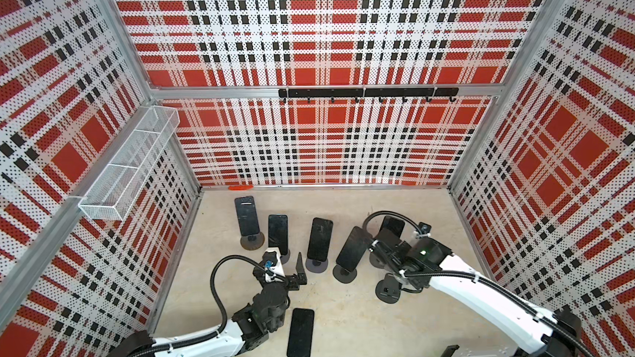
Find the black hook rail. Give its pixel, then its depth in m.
(356, 92), 0.896 m
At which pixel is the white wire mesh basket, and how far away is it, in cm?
(112, 197), 69.4 cm
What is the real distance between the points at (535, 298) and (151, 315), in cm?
123.2
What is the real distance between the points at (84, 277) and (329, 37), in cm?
92.3
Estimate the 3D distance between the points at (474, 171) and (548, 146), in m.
0.35
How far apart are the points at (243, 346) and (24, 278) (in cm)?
42.6
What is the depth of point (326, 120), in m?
1.03
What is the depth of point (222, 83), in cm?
90.7
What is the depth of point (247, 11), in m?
0.75
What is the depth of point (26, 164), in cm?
53.8
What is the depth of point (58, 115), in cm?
60.3
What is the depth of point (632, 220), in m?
0.57
